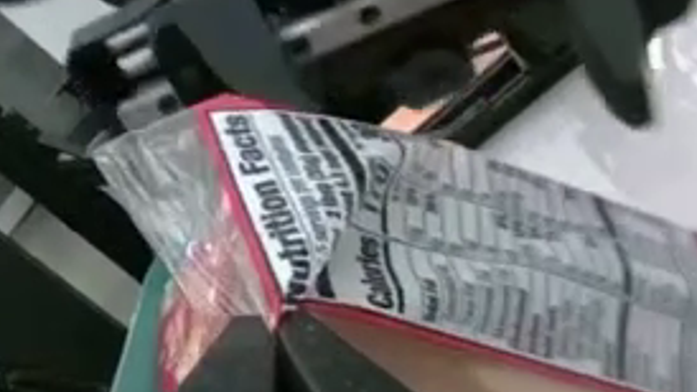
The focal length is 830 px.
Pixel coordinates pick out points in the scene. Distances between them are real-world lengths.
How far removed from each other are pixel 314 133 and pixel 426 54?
108 millimetres

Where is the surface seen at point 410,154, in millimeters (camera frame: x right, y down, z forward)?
(10, -8, 153)

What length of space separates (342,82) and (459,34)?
0.035 meters

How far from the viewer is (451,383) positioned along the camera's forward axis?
0.133 metres

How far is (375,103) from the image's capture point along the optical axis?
0.251 metres

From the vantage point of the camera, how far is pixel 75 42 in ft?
0.735

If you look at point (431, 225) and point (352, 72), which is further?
point (352, 72)

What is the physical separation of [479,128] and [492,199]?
1.697 feet

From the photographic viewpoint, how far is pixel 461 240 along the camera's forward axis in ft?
0.489

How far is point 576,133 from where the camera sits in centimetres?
58.7

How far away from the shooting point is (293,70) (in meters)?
0.215

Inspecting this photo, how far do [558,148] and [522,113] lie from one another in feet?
0.246

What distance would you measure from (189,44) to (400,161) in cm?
8.6

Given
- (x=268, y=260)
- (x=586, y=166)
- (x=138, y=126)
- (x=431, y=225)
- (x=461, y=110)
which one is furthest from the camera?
(x=461, y=110)

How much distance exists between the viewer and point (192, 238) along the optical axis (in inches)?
5.13

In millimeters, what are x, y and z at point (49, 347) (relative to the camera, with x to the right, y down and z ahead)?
(-1133, 578, 2976)

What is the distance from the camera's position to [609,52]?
0.170m

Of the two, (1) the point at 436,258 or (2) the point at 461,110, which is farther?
(2) the point at 461,110

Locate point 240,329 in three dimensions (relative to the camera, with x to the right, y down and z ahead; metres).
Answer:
(-0.013, 0.016, 0.097)

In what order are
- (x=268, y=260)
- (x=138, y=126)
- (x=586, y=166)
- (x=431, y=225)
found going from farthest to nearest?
(x=586, y=166), (x=138, y=126), (x=431, y=225), (x=268, y=260)

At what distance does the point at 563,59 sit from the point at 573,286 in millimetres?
520

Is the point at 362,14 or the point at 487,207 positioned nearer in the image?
the point at 487,207

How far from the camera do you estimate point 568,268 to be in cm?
16.1
